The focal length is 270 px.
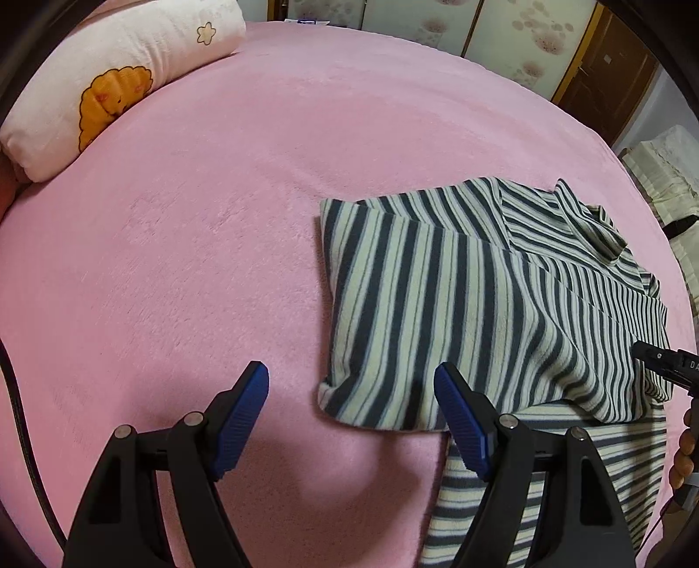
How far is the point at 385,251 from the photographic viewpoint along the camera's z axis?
0.521 ft

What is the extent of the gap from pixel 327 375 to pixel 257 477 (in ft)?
0.217

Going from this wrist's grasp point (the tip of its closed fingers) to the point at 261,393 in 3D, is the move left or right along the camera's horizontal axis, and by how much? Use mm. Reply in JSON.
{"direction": "left", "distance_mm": 35}

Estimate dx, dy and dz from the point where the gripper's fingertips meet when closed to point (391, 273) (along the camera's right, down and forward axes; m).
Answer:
(0.026, -0.047, 0.021)

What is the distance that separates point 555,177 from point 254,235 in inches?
16.58

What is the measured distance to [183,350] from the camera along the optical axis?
12.8 centimetres

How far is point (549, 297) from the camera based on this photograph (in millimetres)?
156

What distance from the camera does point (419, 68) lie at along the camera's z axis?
45.9 centimetres

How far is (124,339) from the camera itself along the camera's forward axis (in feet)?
0.404

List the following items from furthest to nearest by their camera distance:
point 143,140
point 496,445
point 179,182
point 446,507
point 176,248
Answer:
point 143,140 > point 179,182 > point 176,248 > point 446,507 > point 496,445

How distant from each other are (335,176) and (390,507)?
9.06 inches

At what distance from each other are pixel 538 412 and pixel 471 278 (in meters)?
0.100

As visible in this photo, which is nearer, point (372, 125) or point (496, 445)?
point (496, 445)

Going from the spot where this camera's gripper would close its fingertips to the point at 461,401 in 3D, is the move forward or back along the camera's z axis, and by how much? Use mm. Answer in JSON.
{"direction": "back", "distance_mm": 49}

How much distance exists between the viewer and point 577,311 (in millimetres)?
158

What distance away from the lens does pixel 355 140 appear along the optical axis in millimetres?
235

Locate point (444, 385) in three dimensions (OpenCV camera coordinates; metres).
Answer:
(0.039, 0.036, 0.098)

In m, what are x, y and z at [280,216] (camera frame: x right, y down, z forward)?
(-0.046, -0.054, 0.178)

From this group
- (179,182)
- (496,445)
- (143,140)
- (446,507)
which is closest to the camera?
(496,445)

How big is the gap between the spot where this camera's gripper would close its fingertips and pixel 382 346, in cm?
2.0

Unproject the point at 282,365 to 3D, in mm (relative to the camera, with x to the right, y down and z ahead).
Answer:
(-33, 37, 133)

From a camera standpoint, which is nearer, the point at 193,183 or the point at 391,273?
the point at 391,273

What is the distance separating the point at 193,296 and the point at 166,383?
0.178 feet

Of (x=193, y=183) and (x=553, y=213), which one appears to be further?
(x=553, y=213)

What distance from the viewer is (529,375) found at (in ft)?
0.440

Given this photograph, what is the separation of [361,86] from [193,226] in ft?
1.127

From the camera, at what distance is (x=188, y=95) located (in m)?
0.284
